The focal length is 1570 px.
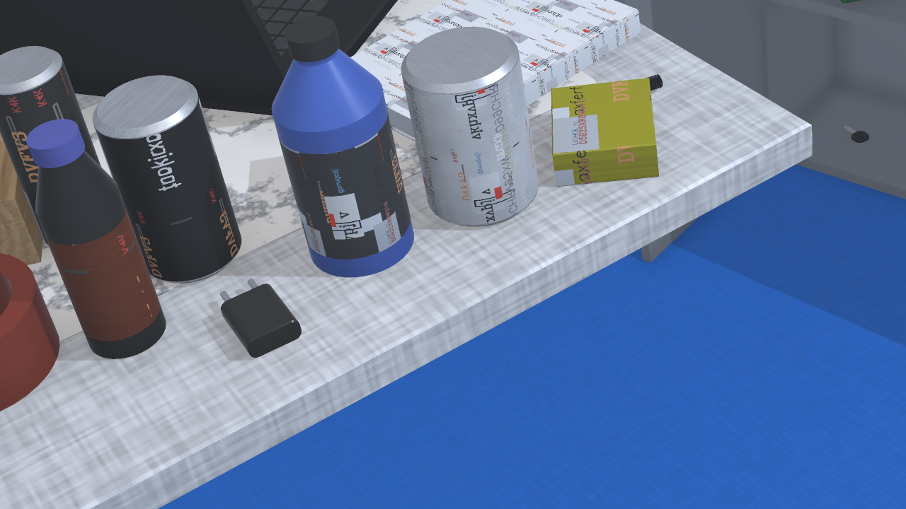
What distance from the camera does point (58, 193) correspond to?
894 mm

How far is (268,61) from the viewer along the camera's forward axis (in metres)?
1.095

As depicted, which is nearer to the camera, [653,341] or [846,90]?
[653,341]

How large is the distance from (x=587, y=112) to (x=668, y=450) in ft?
3.319

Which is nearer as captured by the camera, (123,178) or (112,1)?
(123,178)

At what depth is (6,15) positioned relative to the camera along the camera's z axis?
3.799 feet

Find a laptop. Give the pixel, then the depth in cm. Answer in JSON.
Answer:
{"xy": [182, 42], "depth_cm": 111.0}

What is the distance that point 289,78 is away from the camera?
0.931m

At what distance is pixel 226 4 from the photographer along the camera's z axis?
1052 mm

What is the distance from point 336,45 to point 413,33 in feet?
0.862

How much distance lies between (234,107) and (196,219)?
0.653 ft

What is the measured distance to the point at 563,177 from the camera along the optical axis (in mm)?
1029

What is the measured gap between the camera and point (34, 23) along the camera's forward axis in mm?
1155

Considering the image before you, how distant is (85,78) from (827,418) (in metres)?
1.141

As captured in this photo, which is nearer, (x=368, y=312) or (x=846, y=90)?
(x=368, y=312)

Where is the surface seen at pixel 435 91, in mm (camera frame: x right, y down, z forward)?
(-10, -99, 949)

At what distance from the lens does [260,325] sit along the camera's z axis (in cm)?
94.7

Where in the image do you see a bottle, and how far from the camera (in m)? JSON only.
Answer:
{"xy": [93, 244], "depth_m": 0.911}

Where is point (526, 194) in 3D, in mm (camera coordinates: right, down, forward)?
(47, -38, 1011)
